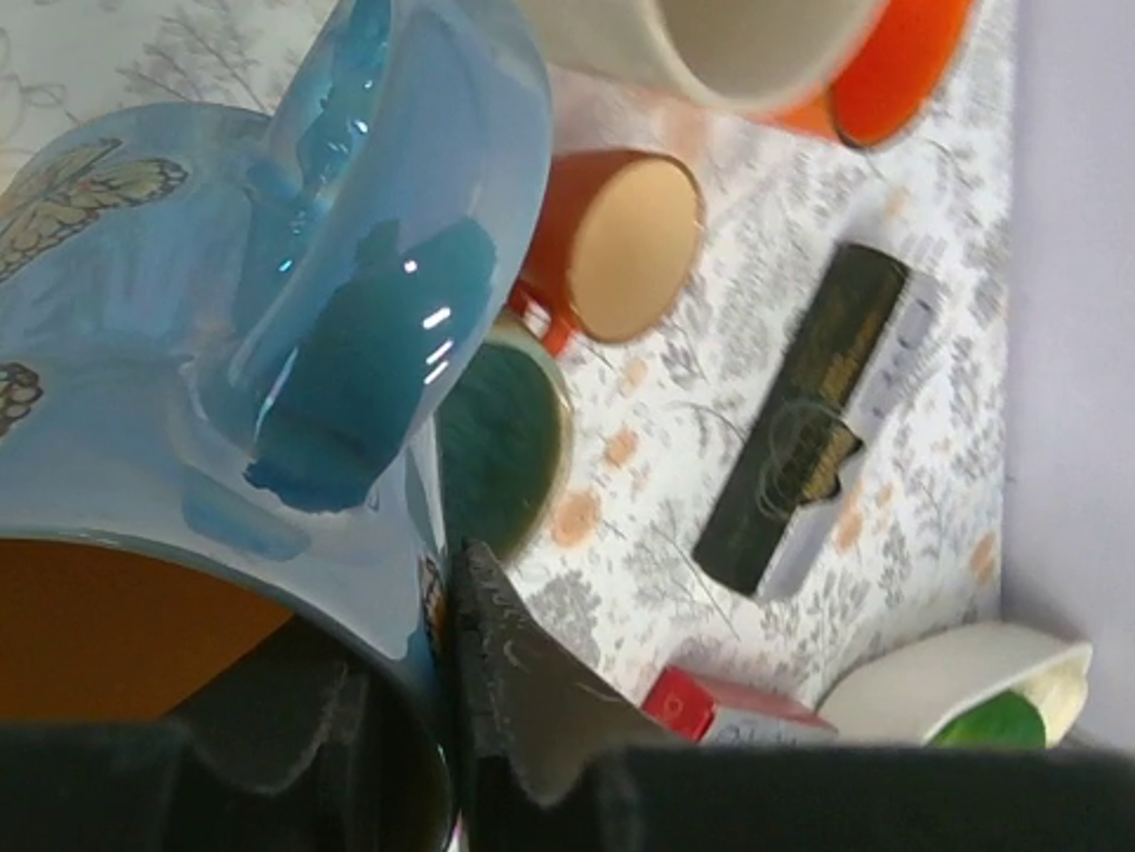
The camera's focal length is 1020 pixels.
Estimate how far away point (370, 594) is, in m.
0.10
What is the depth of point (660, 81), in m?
0.19
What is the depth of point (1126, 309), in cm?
61.2
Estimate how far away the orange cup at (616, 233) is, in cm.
32.2
